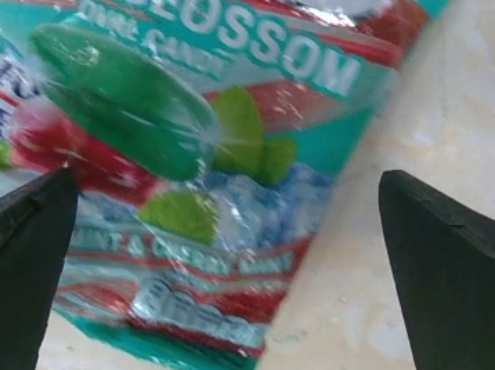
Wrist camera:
How should the gripper move laterally to line up with the glossy teal candy packet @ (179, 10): to the right or to the left?

Left.

Determine whether the gripper fingers lie to the left or right of the teal snack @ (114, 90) in image coordinates.

Right.

After the gripper moves 36mm in its pointing direction, are the fingertips beyond the point level with the glossy teal candy packet? (yes/no)

Yes.

Which vertical direction in the image is the teal snack from the glossy teal candy packet? Answer up or down.

Down.

